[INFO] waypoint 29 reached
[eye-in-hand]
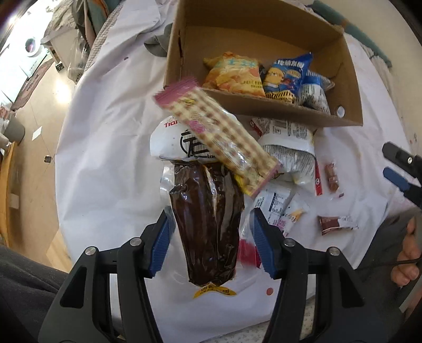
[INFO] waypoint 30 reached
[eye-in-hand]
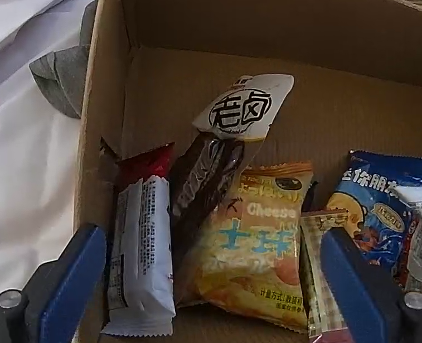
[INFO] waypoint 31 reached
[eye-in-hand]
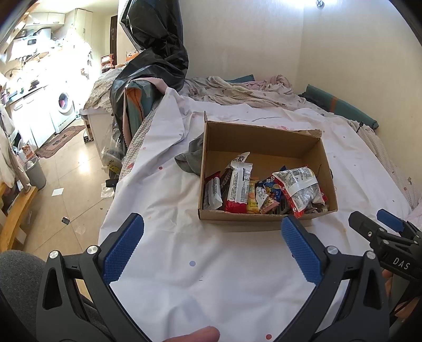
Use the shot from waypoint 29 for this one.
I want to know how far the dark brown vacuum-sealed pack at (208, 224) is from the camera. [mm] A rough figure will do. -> 92 millimeters.
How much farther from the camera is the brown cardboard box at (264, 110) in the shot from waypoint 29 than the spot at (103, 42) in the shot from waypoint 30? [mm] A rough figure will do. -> 46 millimeters.
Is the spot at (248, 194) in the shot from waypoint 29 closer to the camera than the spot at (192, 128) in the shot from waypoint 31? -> Yes.
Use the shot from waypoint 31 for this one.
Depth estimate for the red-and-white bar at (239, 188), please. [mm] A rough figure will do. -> 285 millimeters.
